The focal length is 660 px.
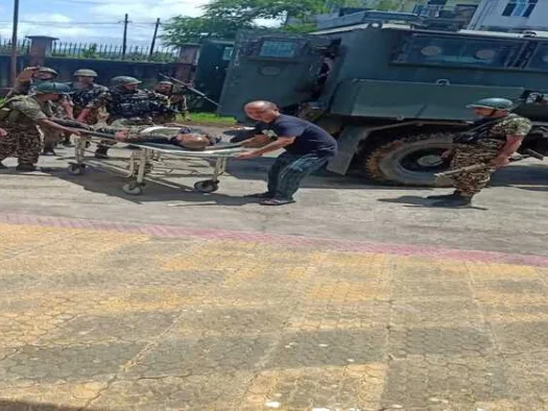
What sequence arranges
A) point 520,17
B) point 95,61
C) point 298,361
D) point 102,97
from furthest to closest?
point 520,17
point 95,61
point 102,97
point 298,361

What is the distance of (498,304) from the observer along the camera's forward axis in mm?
3745

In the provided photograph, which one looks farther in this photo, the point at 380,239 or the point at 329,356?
the point at 380,239

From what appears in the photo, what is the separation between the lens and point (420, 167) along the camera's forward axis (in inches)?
349

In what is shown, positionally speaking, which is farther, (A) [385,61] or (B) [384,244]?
(A) [385,61]

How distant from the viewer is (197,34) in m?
30.0

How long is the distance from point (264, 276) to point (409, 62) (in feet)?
17.0

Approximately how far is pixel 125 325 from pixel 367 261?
2.09 meters

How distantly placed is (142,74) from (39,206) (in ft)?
57.3

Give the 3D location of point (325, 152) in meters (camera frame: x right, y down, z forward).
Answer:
(0.54, -0.56, 7.09)

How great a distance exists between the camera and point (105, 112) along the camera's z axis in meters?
10.3

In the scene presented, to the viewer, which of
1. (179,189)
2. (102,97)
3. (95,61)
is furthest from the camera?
(95,61)

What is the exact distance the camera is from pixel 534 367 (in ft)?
9.55

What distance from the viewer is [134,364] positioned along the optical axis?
2.64m

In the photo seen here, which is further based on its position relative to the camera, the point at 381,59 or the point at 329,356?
the point at 381,59

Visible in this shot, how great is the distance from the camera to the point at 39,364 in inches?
101

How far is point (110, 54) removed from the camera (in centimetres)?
2535

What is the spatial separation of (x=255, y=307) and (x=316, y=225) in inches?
107

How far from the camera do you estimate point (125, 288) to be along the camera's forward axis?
3.56 meters

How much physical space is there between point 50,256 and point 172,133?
124 inches

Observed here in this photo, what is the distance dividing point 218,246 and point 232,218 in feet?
4.39

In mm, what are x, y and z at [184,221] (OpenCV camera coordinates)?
(-791, 143, 5783)

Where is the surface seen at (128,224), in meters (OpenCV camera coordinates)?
(-1.19, 0.16, 5.38)
